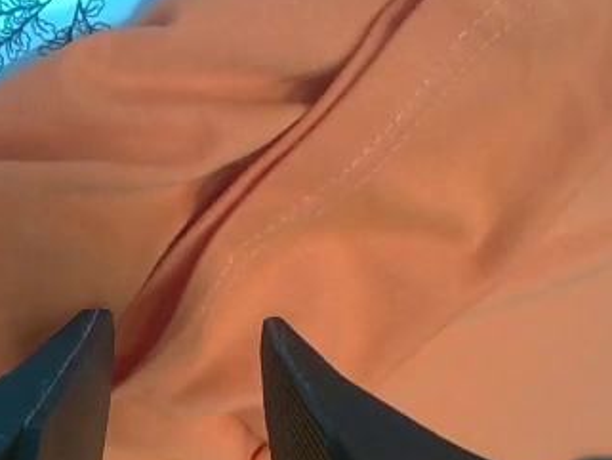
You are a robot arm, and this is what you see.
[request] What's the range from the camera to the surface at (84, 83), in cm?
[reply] 13.6
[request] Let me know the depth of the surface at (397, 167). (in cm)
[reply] 18.0
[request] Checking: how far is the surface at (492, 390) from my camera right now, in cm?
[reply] 25.9
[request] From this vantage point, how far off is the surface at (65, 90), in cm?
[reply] 13.5
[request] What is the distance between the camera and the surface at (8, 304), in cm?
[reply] 14.3
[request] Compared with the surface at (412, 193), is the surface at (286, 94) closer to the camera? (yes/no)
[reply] Yes.
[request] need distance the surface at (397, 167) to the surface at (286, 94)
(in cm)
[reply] 3.7
